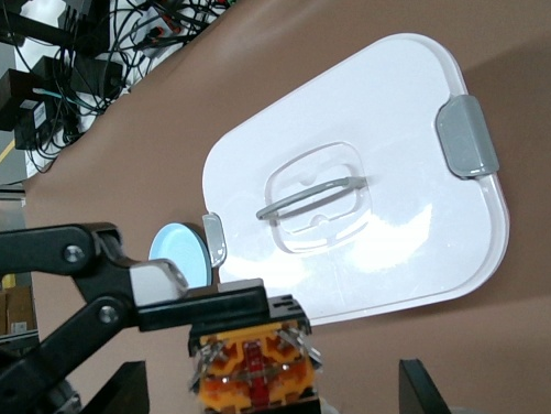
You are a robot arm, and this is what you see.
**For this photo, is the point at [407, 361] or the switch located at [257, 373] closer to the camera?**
switch located at [257, 373]

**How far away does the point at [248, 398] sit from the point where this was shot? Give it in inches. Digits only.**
4.0

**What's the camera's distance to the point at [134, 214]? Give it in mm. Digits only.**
923

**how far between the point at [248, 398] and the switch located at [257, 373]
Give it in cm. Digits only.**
0.6

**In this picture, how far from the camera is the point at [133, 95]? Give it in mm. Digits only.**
935

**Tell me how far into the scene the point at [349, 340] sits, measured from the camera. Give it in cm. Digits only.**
56.4

